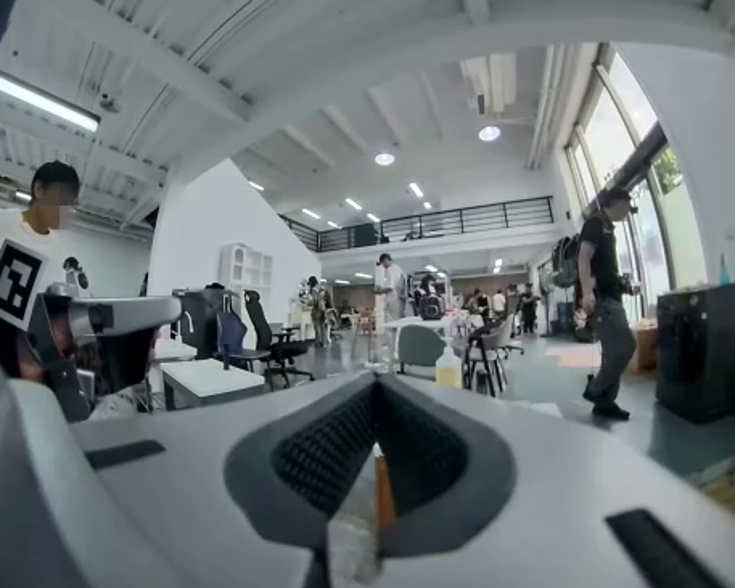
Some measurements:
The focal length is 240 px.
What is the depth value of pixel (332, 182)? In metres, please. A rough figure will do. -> Somewhere near 7.85 metres.
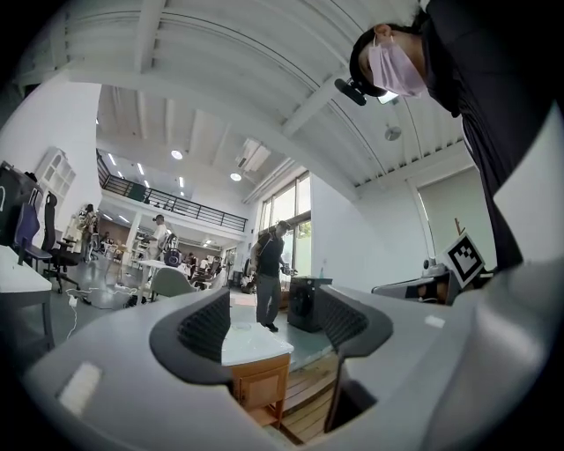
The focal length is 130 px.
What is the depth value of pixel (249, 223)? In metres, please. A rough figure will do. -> Somewhere near 7.37 metres.
